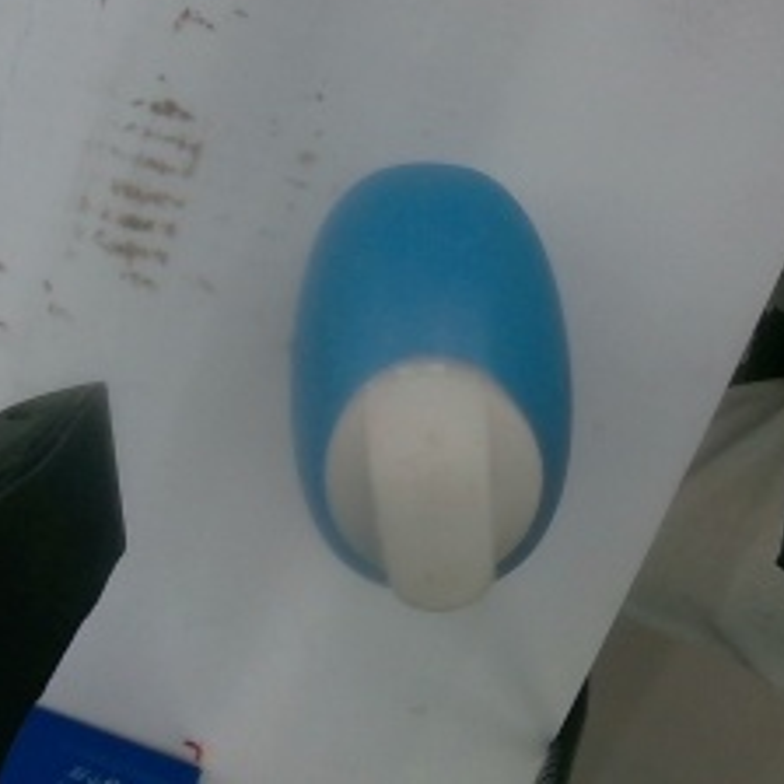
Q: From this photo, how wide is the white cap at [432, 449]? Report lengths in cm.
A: 3.3
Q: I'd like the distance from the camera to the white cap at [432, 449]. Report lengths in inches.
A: 4.2
